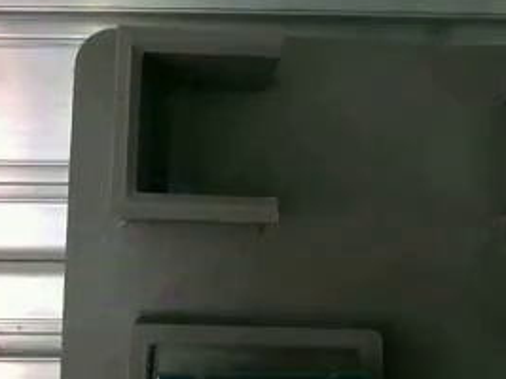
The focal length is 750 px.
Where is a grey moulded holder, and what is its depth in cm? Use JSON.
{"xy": [188, 86], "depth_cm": 18.1}
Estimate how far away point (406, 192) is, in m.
0.186
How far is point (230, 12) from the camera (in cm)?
19.4
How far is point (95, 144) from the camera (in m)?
0.185
